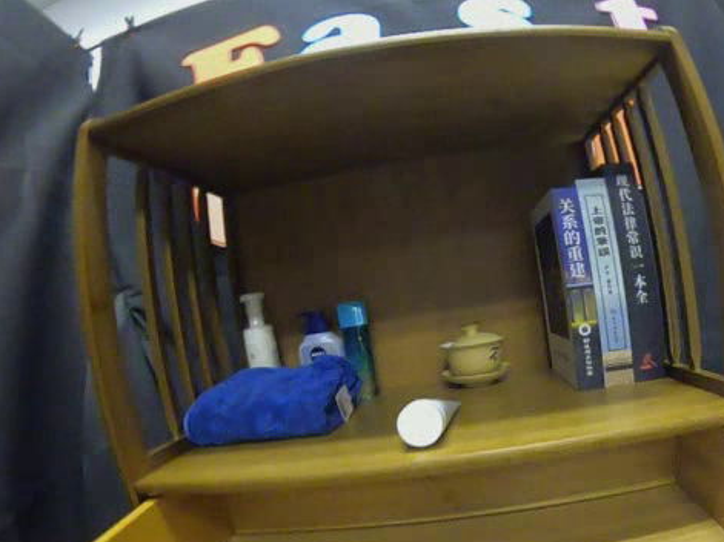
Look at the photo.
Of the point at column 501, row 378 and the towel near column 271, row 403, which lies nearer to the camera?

The towel near column 271, row 403.

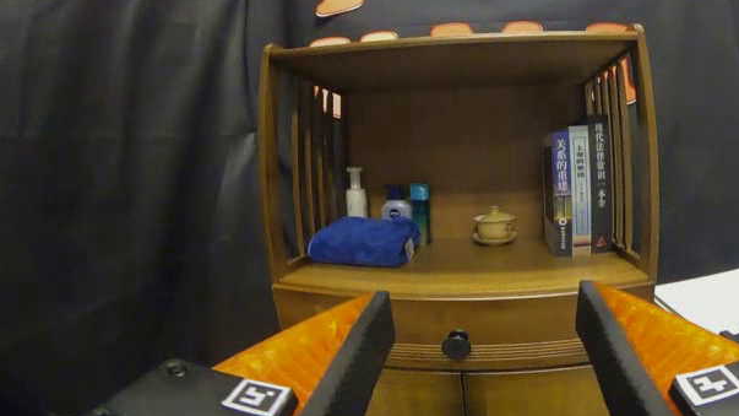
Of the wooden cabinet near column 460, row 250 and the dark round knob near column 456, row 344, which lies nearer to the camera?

The dark round knob.

